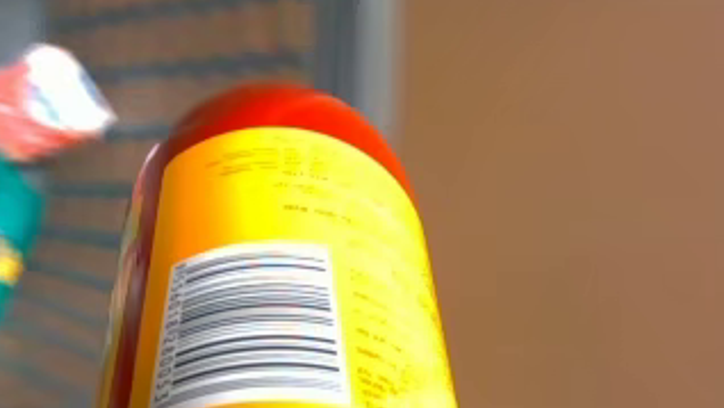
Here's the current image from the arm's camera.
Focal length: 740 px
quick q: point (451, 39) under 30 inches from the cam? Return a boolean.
true
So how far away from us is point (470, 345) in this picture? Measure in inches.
24.5 inches
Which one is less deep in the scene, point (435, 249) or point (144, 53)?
point (144, 53)
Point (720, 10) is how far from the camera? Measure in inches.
20.1 inches
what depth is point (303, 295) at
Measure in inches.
3.4 inches
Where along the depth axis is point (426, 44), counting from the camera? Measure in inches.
24.9 inches
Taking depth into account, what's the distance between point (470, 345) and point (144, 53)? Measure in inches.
14.0 inches
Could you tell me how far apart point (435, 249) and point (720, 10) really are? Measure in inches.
10.5 inches
